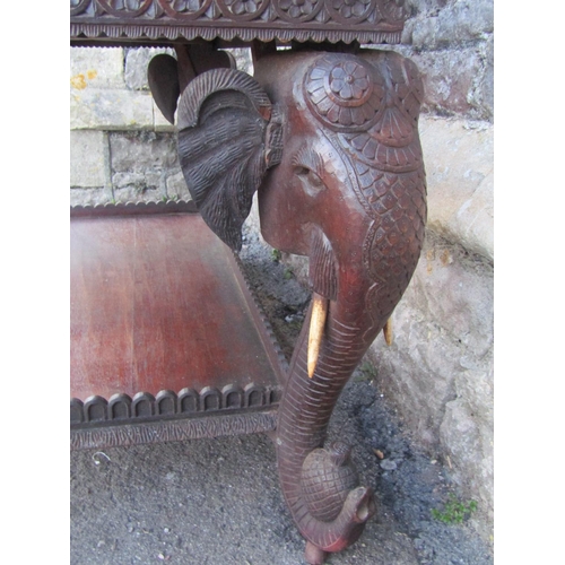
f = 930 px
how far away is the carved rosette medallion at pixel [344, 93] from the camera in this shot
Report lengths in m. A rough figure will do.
I'd say 1.17 meters.

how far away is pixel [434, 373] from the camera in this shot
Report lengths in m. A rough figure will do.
I'd say 1.65 meters.

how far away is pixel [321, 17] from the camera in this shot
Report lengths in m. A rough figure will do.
I'd say 1.23 meters.

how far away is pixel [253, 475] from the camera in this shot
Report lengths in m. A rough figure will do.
I'd say 1.62 meters.

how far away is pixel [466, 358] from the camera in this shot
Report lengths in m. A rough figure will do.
I'd say 1.56 meters.

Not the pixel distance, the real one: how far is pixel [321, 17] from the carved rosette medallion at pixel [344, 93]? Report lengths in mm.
approx 126 millimeters

